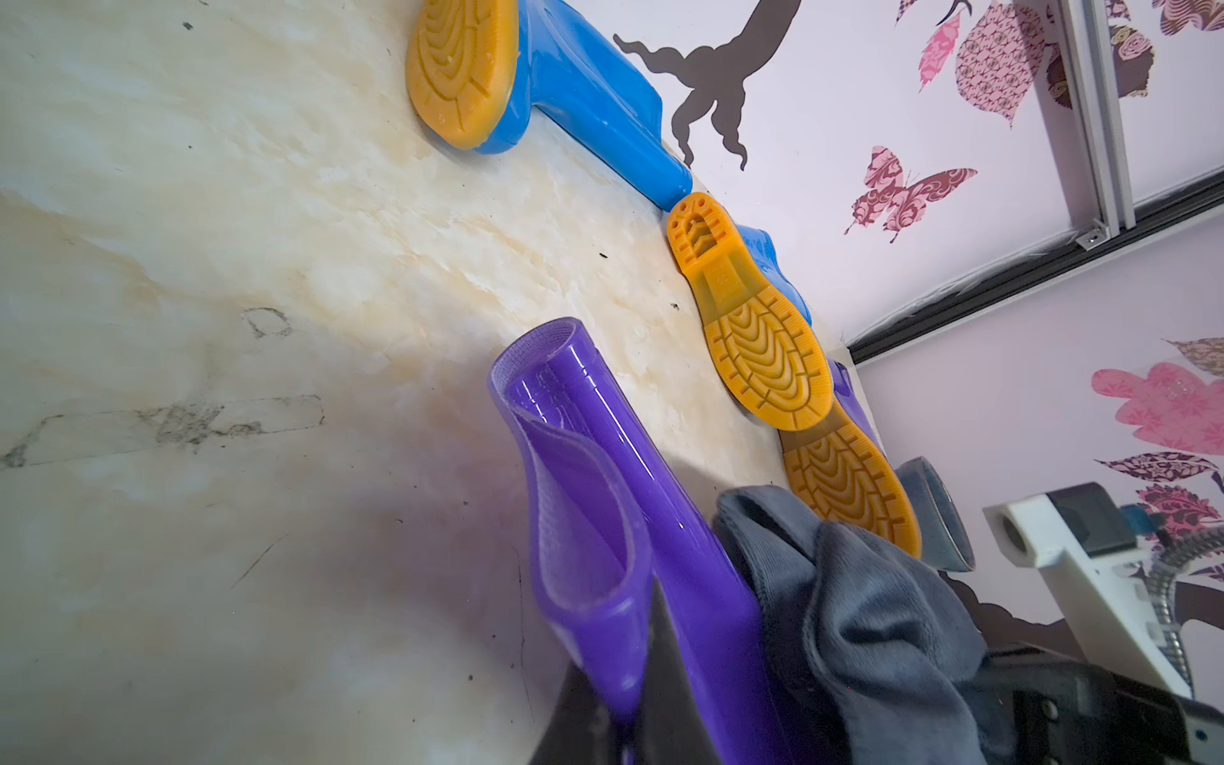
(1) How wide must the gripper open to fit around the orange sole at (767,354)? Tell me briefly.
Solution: Something like 76 millimetres.
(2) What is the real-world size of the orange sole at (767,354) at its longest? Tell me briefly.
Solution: 232 millimetres.
